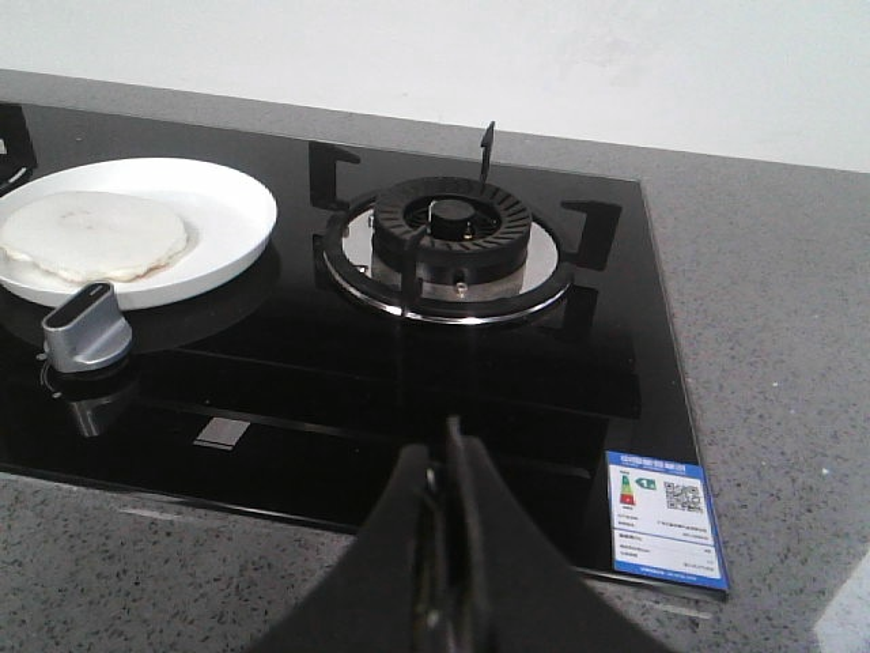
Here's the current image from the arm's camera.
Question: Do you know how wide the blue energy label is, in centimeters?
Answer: ~4.8 centimeters

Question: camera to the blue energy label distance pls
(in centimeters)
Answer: ~30.2 centimeters

